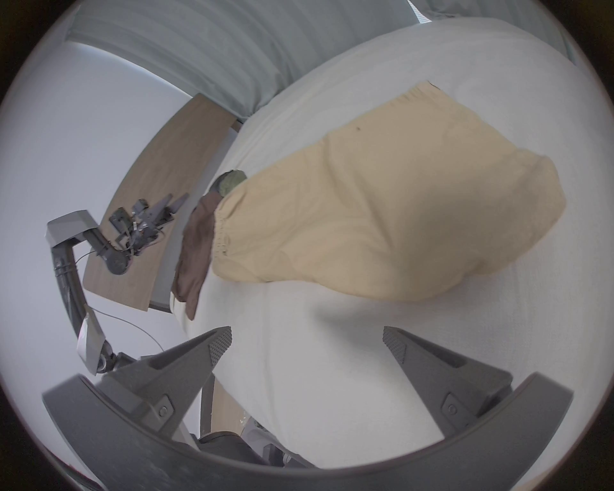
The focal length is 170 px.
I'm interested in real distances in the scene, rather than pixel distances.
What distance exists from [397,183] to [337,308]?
144 millimetres

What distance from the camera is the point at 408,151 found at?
0.515 ft

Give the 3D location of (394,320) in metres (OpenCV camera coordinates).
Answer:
(0.073, 0.061, 0.119)

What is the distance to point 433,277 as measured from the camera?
4.37 inches

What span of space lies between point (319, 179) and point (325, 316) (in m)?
0.181

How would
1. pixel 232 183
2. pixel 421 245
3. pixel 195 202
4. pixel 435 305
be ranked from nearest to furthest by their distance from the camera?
pixel 435 305 → pixel 421 245 → pixel 232 183 → pixel 195 202

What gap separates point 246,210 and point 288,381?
29.4 cm

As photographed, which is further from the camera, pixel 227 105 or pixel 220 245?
pixel 227 105

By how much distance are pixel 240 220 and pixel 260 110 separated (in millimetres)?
1158

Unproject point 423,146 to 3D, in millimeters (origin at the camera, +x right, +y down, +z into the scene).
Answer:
(134, -113, 146)

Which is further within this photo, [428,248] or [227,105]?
[227,105]

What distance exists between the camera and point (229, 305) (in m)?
0.288

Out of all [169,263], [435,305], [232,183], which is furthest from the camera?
[169,263]

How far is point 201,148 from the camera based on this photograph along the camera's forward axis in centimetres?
90.1

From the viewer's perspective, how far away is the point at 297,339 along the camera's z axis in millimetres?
172

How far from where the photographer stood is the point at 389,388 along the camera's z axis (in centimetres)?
9.9

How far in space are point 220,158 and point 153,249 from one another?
747 mm

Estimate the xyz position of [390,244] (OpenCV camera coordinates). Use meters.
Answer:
(0.078, -0.001, 0.143)

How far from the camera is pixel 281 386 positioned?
15.8cm

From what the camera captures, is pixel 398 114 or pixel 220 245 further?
pixel 220 245

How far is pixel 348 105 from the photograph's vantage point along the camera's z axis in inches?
10.58

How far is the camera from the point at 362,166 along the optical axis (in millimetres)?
187

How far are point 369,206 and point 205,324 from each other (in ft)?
1.373
